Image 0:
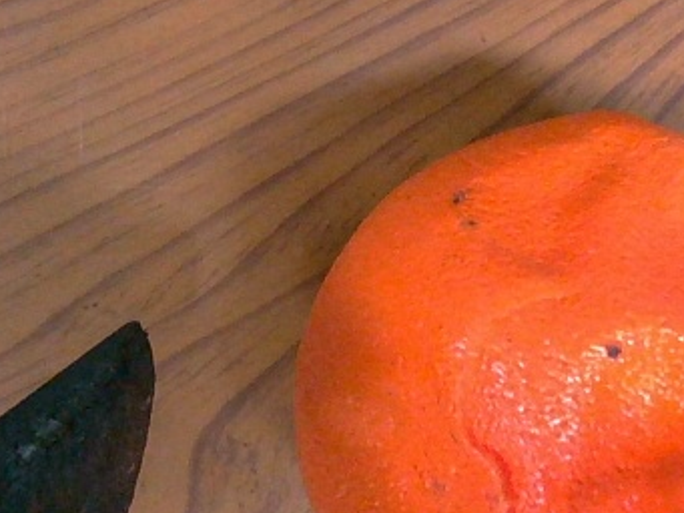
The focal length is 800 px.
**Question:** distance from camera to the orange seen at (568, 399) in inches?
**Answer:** 3.3

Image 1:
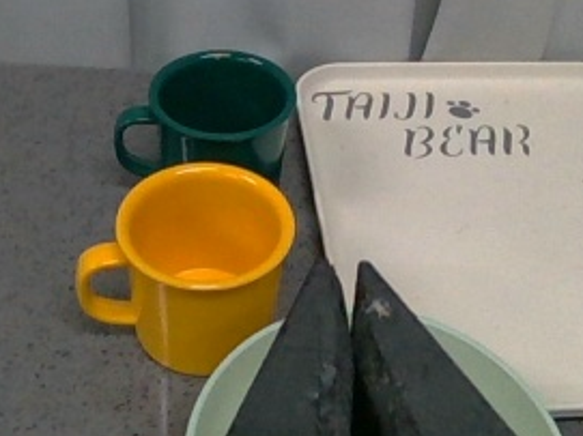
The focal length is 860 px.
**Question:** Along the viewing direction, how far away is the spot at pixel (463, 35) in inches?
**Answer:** 22.4

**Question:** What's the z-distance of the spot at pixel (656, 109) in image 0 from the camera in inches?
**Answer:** 5.5

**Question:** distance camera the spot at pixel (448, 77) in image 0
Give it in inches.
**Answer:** 5.3

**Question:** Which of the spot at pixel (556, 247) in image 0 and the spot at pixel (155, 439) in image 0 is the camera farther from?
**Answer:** spot at pixel (155, 439) in image 0

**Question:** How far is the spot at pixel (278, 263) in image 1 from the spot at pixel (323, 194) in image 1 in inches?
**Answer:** 5.6

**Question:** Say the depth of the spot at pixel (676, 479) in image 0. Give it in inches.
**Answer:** 3.3

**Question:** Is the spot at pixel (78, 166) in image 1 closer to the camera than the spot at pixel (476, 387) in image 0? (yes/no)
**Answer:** No.

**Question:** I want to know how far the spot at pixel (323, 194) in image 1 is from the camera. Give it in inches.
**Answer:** 19.4

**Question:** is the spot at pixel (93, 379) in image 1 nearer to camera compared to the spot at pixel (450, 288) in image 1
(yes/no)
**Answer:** Yes.

